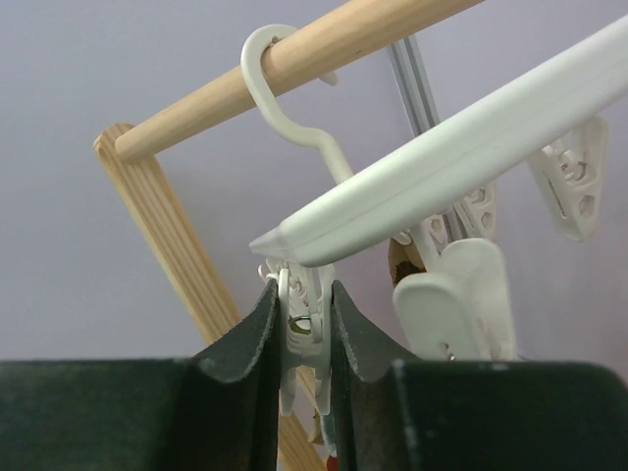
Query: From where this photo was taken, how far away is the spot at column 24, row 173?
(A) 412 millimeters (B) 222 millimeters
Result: A
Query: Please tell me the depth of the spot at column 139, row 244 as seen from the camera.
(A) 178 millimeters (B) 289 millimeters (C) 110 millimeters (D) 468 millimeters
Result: D
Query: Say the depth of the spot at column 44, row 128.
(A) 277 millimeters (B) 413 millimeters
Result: B
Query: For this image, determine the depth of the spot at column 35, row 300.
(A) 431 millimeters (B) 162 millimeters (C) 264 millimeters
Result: A
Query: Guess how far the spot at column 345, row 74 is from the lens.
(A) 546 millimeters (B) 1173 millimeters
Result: A
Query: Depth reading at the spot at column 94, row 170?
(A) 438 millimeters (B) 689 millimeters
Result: A
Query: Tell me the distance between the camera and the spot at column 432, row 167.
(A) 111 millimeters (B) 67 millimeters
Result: A
